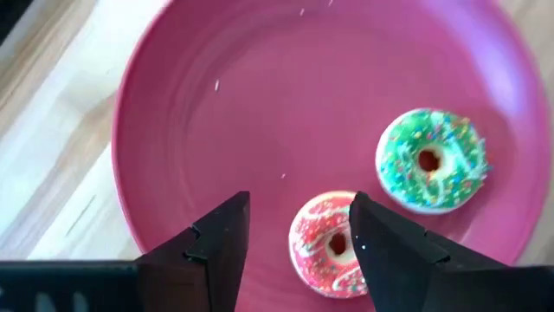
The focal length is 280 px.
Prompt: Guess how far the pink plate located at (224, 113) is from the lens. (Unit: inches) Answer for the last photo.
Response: 6.1

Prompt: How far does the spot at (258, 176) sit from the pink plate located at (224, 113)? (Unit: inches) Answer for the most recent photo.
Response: 1.6

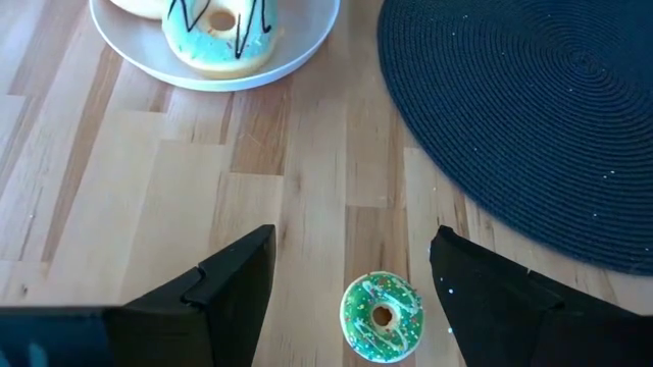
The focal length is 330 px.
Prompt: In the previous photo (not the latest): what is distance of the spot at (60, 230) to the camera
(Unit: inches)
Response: 6.3

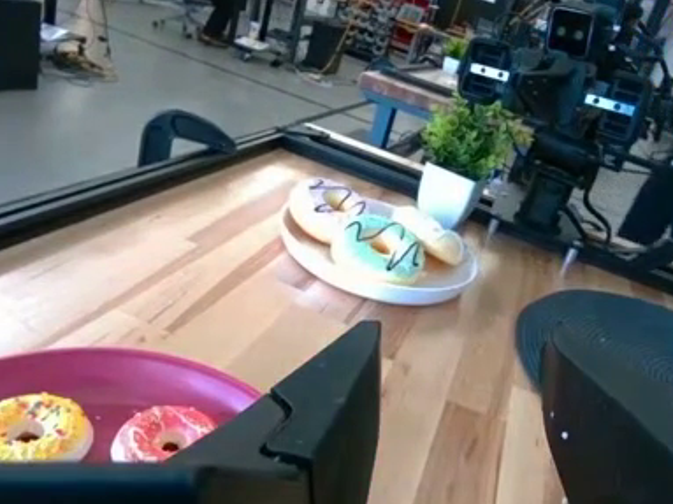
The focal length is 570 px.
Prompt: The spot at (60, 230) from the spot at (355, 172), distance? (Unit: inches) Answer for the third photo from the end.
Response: 6.7

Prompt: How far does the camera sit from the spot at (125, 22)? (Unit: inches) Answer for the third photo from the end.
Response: 6.6

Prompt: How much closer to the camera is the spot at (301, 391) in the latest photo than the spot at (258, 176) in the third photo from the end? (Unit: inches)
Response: 2.9

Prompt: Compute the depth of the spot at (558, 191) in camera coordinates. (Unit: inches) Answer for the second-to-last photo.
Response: 9.8

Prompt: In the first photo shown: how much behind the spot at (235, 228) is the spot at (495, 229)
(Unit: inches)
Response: 1.8

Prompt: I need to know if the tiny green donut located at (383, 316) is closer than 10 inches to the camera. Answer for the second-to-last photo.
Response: yes

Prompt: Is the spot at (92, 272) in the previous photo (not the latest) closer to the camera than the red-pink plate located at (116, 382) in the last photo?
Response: yes

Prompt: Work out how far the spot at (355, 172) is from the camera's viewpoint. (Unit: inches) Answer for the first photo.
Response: 5.8

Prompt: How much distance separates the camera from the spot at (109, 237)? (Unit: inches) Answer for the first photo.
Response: 6.2

